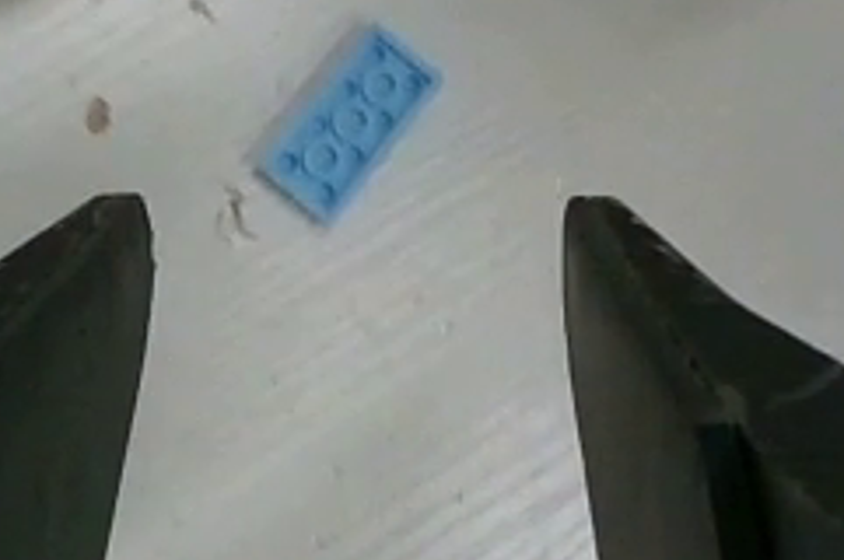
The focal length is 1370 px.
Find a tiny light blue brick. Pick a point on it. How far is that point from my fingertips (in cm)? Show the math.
Where the fingertips would meet: pixel (374, 229), depth ≈ 14.9 cm
Tiny light blue brick: pixel (337, 131), depth ≈ 22.7 cm
Forward = object depth - fingertip depth = 22.7 - 14.9 = 7.8 cm
Right of the fingertips ≈ -0.9 cm
Down from the fingertips ≈ -0.8 cm
Straight-line distance = √(forward² + right² + down²) = √(7.8² + (-0.9)² + (-0.8)²) = 7.9 cm
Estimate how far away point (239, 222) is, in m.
0.225
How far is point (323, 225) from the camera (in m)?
0.228
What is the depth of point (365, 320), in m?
0.228
